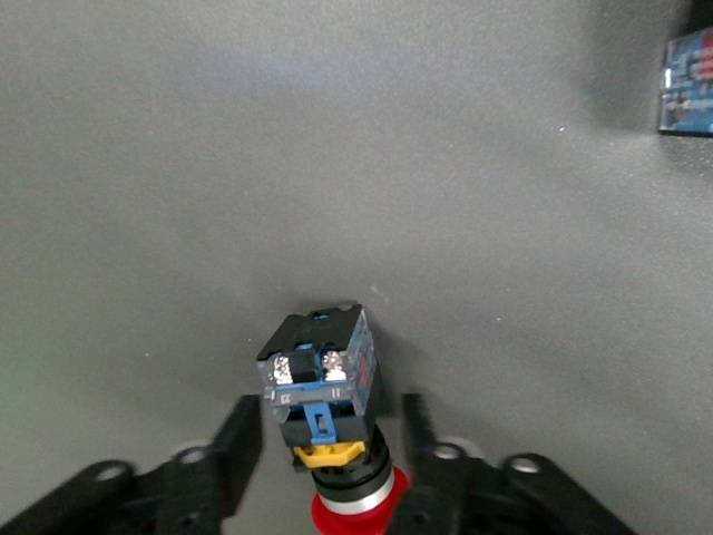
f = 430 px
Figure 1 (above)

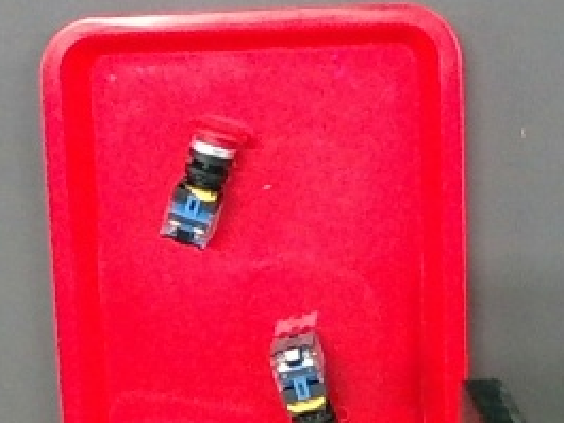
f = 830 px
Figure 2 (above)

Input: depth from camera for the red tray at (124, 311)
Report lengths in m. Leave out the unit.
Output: 0.572
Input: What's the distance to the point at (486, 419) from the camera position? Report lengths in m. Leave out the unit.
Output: 0.138
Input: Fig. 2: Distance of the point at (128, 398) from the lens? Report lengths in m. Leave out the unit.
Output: 0.583
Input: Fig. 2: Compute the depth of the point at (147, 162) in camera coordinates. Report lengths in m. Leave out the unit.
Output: 0.551
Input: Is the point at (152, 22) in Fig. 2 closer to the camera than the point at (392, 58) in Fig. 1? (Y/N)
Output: N.
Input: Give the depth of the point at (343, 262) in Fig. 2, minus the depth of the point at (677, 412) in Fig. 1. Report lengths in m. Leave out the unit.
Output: 0.402
